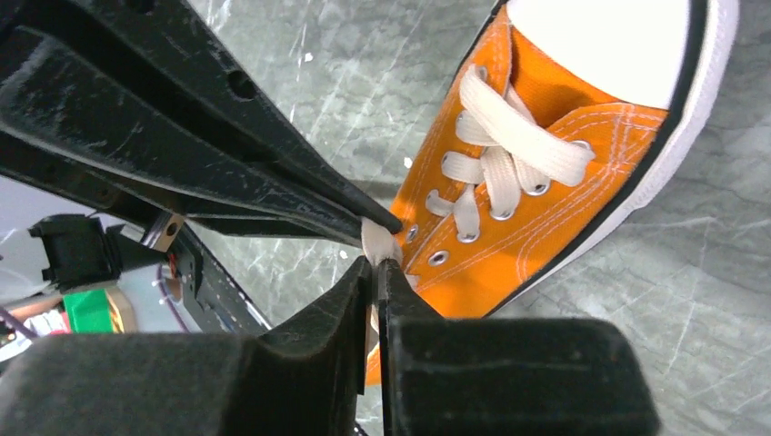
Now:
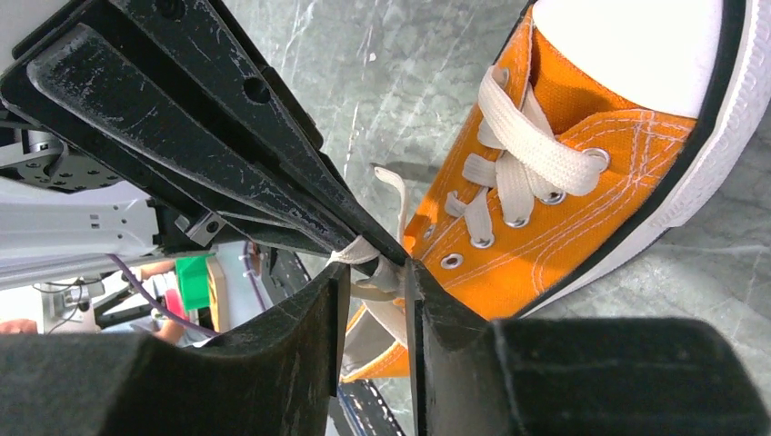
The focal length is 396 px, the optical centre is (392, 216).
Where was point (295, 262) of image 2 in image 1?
[227, 280]
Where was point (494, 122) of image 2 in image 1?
[484, 119]
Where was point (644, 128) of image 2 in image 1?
[623, 120]
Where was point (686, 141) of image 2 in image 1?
[659, 130]
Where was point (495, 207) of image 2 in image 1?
[483, 202]
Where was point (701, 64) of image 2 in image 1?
[672, 61]
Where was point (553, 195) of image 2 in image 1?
[538, 187]
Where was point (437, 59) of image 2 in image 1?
[385, 59]
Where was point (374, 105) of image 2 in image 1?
[313, 108]
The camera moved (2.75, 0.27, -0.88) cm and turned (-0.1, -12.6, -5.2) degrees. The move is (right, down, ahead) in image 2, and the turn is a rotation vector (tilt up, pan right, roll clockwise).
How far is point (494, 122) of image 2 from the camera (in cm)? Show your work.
Match in image 1: (484, 119)
Lens distortion: small
Corrected for the turn = (484, 119) rotated by (0.1, 12.6, 5.2) degrees = (592, 124)
Shift in x = 592 - 494 = 98 px
Pixels from centre = 592 - 392 = 200 px
Depth = (focal length * move right - pixels from centre * move ahead) / shift = (396 * 2.75 - 200 * (-0.88)) / 98 = (1089 - (-176)) / 98 = 1265 / 98 = 12.9 cm
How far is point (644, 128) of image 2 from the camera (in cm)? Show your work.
Match in image 1: (623, 120)
Lens distortion: small
Corrected for the turn = (623, 120) rotated by (0.1, 12.6, 5.2) degrees = (770, 131)
Shift in x = 770 - 644 = 126 px
Pixels from centre = 770 - 392 = 378 px
Depth = (focal length * move right - pixels from centre * move ahead) / shift = (396 * 2.75 - 378 * (-0.88)) / 126 = (1089 - (-332.64)) / 126 = 1421.64 / 126 = 11.3 cm
